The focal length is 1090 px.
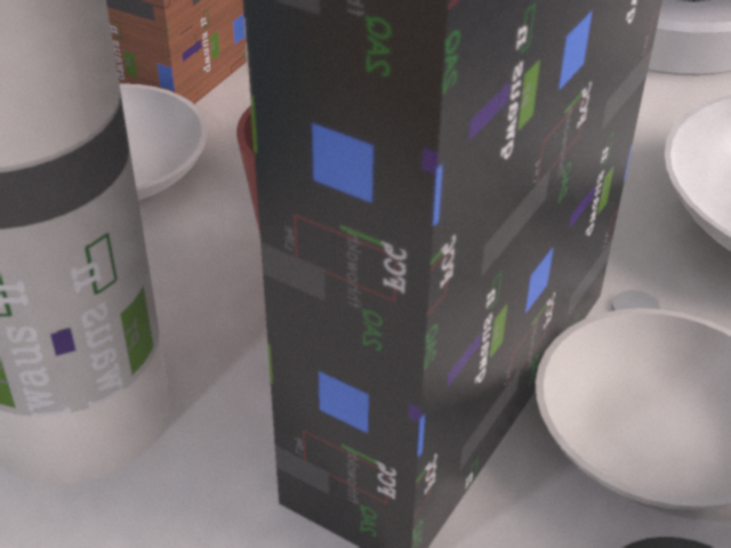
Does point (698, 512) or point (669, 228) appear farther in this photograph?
point (669, 228)

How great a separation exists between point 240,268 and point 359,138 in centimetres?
24.4

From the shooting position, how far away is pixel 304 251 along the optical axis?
0.319m

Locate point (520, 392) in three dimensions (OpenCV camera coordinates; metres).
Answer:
(0.062, 0.047, 0.435)

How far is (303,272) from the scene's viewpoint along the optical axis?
325 millimetres

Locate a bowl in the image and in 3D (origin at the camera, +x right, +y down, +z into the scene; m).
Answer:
(643, 404), at (0.115, 0.054, 0.449)

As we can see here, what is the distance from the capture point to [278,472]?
400mm

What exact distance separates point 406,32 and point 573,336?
0.230 m

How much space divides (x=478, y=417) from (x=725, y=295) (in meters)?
0.175

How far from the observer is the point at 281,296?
13.29 inches

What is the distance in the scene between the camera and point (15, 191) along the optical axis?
0.328m

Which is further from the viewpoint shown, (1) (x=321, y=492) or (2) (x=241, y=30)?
(2) (x=241, y=30)

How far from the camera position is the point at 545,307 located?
42.0 centimetres

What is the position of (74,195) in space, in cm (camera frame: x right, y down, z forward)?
(-9.1, -2.4, 34.1)

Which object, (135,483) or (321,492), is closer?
(321,492)

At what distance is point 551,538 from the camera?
0.405 metres

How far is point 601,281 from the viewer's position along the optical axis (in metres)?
0.493

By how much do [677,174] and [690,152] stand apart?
0.027 meters
